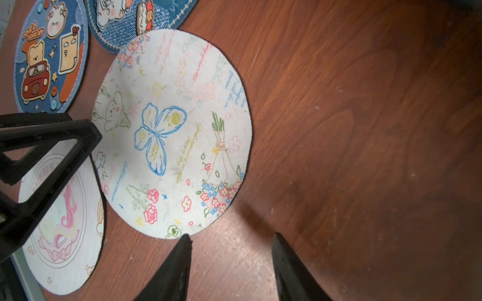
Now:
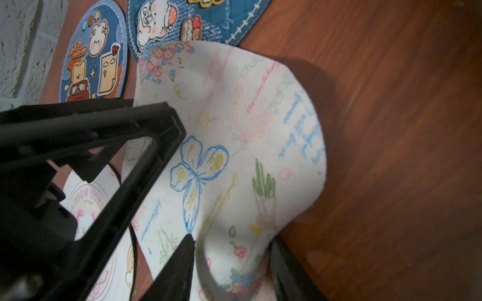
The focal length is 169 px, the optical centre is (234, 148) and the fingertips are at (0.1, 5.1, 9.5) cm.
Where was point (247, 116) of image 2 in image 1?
[194, 83]
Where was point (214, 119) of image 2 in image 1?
[165, 87]
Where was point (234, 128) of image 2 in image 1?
[184, 91]
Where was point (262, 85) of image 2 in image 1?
[202, 60]
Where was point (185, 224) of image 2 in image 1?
[153, 171]
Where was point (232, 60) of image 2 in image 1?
[174, 39]
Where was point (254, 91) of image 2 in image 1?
[196, 64]
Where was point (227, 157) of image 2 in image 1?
[185, 114]
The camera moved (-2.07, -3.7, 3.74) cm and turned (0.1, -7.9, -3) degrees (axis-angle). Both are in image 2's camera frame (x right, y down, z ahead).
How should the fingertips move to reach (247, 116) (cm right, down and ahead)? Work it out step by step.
Match in image 1: (194, 83)
Lens distortion: small, but non-square pixels can throw off triangulation
Depth by eye ≈ 9.6 cm
Right of the camera = (x - centre x) × depth / focal length = (247 - 234) × 9.6 / 169 = 0.7 cm
Down from the camera = (y - centre y) × depth / focal length = (116 - 148) × 9.6 / 169 = -1.8 cm
From the fingertips = (right, down, depth) - fingertips = (0.7, -1.8, 9.6) - (0.1, 5.1, 9.5) = (0.6, -6.9, 0.1) cm
Between the fingers? no
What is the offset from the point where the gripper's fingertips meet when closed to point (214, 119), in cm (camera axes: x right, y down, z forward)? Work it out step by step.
Match in image 1: (165, 87)
Lens distortion: small, but non-square pixels can throw off triangulation
Depth by eye ≈ 10.7 cm
Right of the camera = (x - centre x) × depth / focal length = (214 - 234) × 10.7 / 169 = -1.3 cm
Down from the camera = (y - centre y) × depth / focal length = (119 - 148) × 10.7 / 169 = -1.8 cm
From the fingertips = (right, down, depth) - fingertips = (-1.3, -1.8, 10.7) - (0.1, 5.1, 9.5) = (-1.4, -6.9, 1.2) cm
Between the fingers? no
